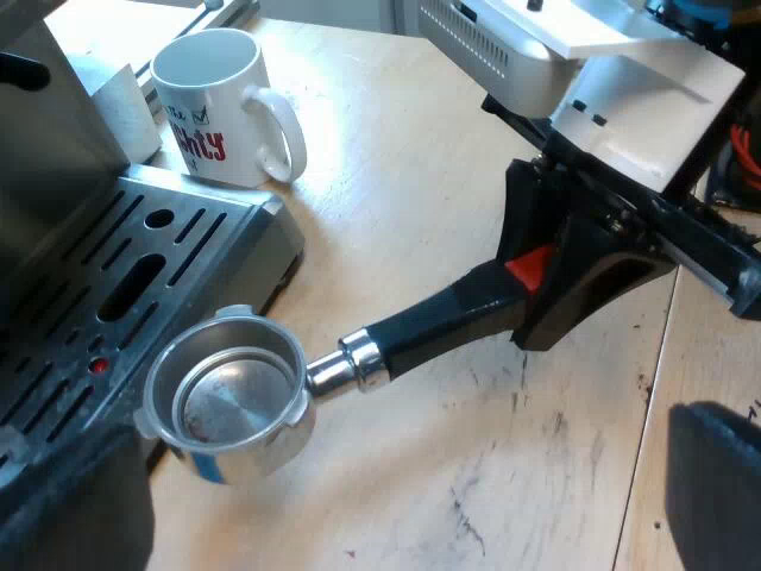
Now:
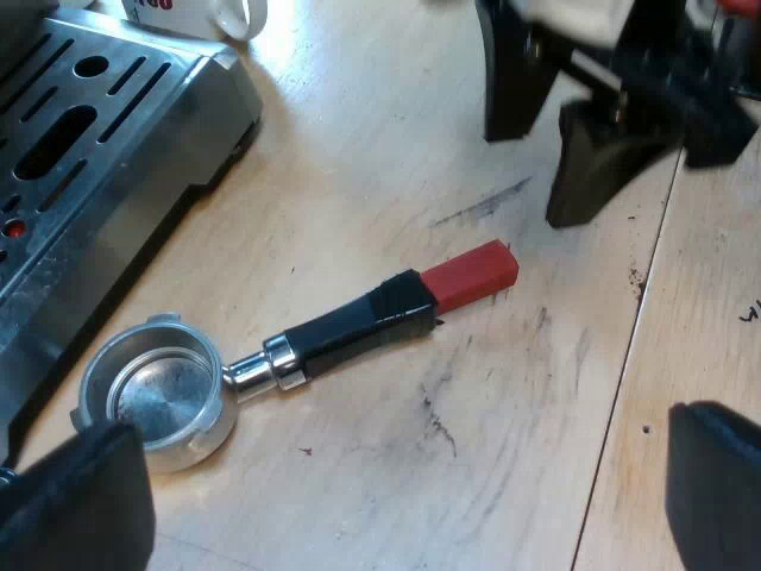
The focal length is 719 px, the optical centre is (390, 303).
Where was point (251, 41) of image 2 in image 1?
[294, 182]
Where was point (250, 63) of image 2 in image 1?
[293, 201]
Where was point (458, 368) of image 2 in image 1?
[484, 472]
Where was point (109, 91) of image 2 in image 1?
[176, 239]
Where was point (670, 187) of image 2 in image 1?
[670, 297]
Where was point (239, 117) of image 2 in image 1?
[285, 252]
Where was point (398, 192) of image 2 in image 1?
hidden
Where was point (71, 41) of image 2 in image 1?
[142, 196]
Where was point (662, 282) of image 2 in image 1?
[667, 386]
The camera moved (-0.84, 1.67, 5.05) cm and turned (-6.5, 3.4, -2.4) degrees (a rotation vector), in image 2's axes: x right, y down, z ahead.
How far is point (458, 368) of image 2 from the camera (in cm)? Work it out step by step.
Match in image 1: (484, 472)
Lens distortion: small
Without the rotation = (484, 472) rotated by (6.5, -3.4, 2.4) degrees = (434, 390)
Shift in x = 434 − 458 = -24 px
Pixels from centre = 434 − 390 = 44 px
Depth = (focal length × move right − pixels from centre × move ahead) ÷ shift = (719 × (-0.84) − 44 × 5.05) ÷ (-24) = (-603.96 − 222.2) ÷ (-24) = -826.16 ÷ (-24) = 34.4 cm
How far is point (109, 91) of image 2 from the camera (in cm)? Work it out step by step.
Match in image 1: (176, 239)
Lens distortion: small
Without the rotation = (176, 239) rotated by (6.5, -3.4, 2.4) degrees = (129, 143)
Shift in y = 143 − 91 = 52 px
Pixels from centre = 143 − 303 = -160 px
Depth = (focal length × move down − pixels from centre × move ahead) ÷ shift = (719 × 1.67 − (-160) × 5.05) ÷ 52 = (1200.73 − (-808)) ÷ 52 = 2008.73 ÷ 52 = 38.6 cm
